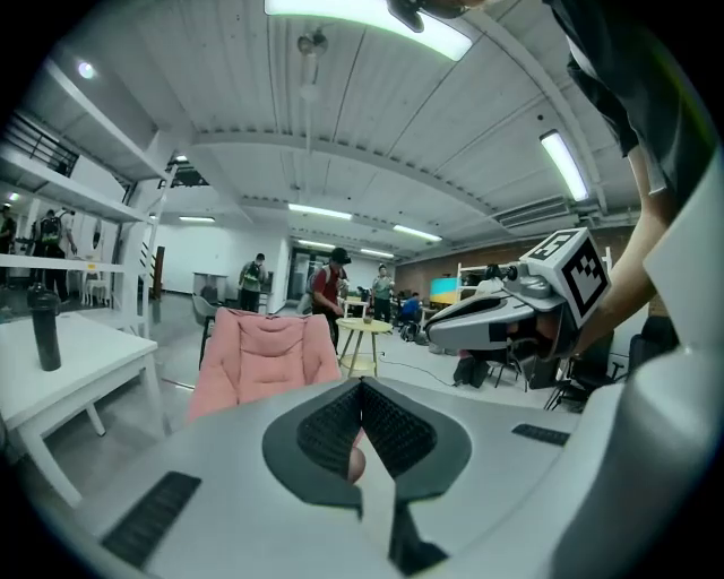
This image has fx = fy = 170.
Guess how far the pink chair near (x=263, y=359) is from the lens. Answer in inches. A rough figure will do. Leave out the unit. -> 32
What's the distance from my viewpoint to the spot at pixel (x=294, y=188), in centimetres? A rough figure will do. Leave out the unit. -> 307
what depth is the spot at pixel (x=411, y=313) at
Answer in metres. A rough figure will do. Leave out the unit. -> 4.76
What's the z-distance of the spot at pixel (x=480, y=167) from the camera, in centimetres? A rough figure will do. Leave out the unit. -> 189
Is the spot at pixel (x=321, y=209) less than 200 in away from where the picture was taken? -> yep
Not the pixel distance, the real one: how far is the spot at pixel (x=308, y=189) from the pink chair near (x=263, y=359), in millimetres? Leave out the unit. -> 3217
